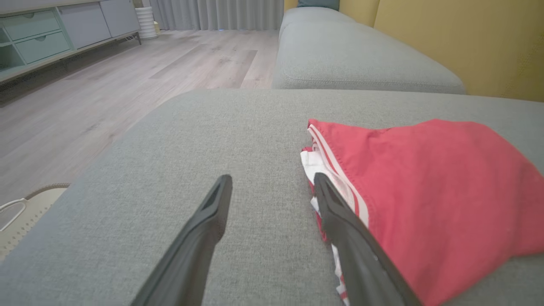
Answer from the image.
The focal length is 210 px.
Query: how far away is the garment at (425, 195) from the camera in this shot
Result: about 16.0cm
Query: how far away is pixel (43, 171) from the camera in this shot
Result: about 78.0cm
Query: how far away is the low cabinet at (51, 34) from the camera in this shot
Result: about 147.2cm
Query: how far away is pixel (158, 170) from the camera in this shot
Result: about 23.6cm
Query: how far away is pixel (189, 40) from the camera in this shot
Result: about 263.5cm
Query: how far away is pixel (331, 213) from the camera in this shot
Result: about 8.0cm
